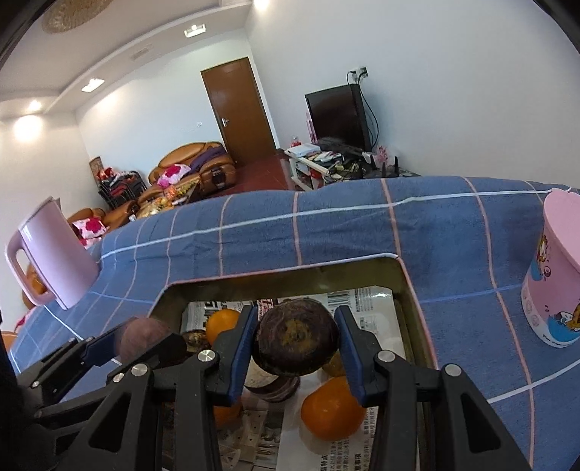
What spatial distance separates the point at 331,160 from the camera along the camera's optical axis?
5.108ft

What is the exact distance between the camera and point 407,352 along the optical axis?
12.5 centimetres

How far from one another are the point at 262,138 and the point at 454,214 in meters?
4.362

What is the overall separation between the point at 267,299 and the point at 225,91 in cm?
438.0

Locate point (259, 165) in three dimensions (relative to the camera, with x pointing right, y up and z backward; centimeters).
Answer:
(-52.8, 123.2, -392.0)

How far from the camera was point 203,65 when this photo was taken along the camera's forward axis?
3123mm

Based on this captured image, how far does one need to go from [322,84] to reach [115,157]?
3899 mm

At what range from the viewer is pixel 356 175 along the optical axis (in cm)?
123.5

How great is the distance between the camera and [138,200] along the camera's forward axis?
295.6 centimetres

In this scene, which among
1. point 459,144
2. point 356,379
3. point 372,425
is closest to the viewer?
point 356,379

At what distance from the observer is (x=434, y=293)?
158 mm

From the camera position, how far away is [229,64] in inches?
128.13

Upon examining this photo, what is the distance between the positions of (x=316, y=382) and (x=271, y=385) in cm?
3.7

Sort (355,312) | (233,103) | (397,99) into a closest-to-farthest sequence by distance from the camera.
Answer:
1. (355,312)
2. (397,99)
3. (233,103)

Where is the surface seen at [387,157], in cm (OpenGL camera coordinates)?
(54.9, 45.1, -118.4)

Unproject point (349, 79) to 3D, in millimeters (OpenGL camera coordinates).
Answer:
(390, 1063, -1275)

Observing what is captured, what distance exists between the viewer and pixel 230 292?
18.9 cm

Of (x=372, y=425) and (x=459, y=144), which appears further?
(x=459, y=144)

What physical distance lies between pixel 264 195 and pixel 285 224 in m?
0.052

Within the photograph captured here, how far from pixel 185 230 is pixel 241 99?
4.242 meters

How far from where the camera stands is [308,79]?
1897 millimetres

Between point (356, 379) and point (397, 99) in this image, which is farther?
point (397, 99)
